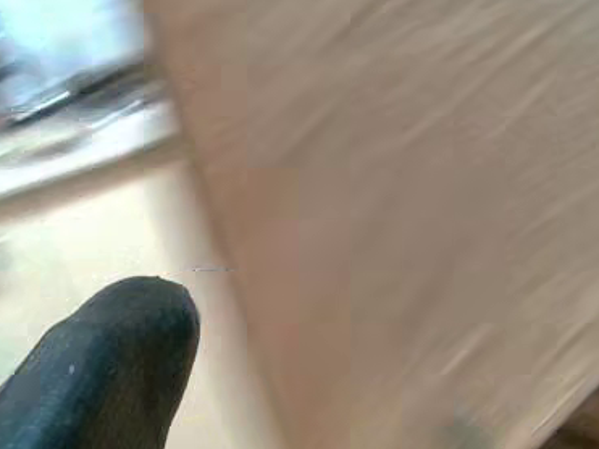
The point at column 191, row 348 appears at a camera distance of ninety-nine millimetres.
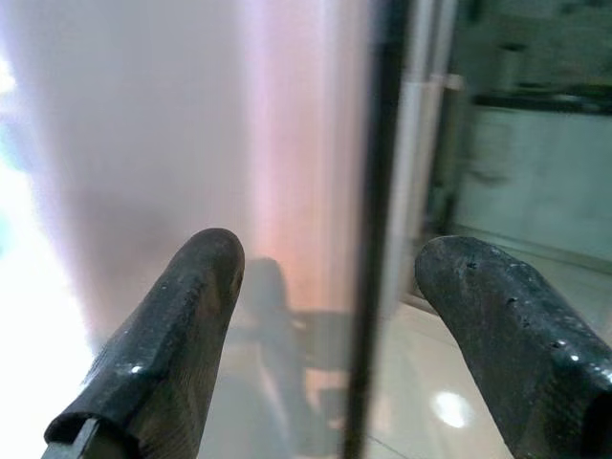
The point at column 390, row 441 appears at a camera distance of eight hundred ninety-four millimetres.
